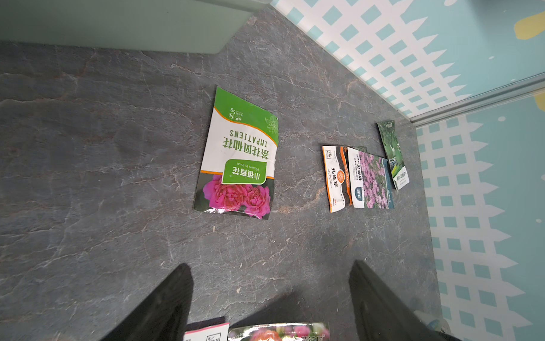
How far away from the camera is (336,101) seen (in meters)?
0.427

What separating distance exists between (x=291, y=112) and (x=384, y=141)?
0.321 m

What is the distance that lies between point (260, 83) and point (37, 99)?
237mm

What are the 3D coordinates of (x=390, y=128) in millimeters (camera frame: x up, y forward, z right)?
(112, 564, 330)

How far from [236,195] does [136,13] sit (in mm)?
187

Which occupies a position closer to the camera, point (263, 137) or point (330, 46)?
point (263, 137)

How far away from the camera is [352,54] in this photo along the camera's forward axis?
49.4 centimetres

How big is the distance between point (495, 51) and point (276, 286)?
68.7 centimetres

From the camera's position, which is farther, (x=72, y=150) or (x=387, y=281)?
(x=387, y=281)

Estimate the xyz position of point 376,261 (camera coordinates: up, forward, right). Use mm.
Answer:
(-173, 418, 211)

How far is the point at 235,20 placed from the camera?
212 mm

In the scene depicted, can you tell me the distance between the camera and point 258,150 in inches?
10.89

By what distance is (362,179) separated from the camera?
420 mm

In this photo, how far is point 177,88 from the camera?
22.7 cm

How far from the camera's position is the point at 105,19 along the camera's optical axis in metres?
0.159

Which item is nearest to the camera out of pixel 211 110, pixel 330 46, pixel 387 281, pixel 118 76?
pixel 118 76

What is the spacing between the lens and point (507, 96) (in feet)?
1.848

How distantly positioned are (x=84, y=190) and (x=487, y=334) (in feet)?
2.927

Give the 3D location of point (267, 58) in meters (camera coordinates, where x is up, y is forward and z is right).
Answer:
(0.171, 0.322, -0.008)

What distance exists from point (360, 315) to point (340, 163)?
1.055 feet

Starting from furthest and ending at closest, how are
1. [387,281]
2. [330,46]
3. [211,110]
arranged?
1. [330,46]
2. [387,281]
3. [211,110]

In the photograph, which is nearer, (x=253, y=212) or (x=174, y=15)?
(x=174, y=15)

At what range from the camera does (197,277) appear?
0.212m
